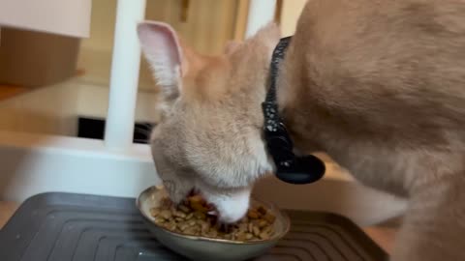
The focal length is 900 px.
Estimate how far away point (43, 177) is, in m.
0.87
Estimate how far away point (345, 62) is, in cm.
61.6
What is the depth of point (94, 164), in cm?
87.4
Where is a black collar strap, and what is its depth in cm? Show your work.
Position in the image: (281, 135)
Opposite edges: (277, 44), (296, 182)
Apparent span = √((296 − 277)² + (182 − 44)²) = 139 px
Actual span ≈ 10.5 cm
Distance from the camera = focal length × actual span / apparent span = 900 × 10.5 / 139 = 68.0 cm
